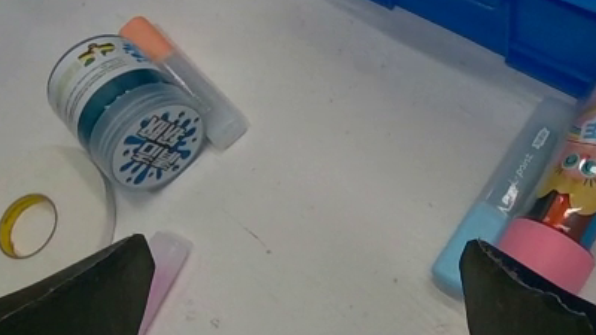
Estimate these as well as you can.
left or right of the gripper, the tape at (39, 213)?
left

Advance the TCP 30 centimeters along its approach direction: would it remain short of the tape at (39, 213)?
No

